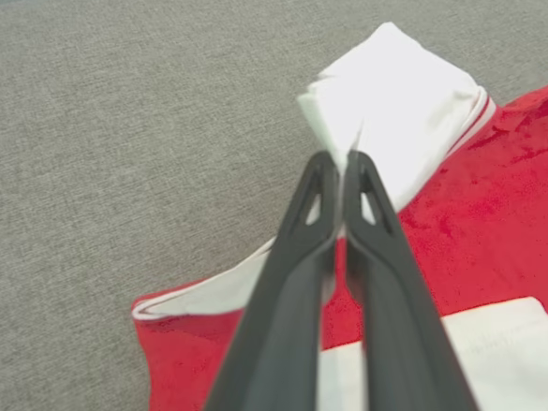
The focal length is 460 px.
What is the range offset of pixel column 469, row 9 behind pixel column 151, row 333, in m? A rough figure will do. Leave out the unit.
0.12
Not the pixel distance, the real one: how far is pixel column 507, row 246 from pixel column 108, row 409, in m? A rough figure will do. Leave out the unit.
0.19
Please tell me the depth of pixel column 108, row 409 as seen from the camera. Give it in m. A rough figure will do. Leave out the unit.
0.18
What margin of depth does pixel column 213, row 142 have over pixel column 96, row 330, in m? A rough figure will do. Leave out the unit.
0.04
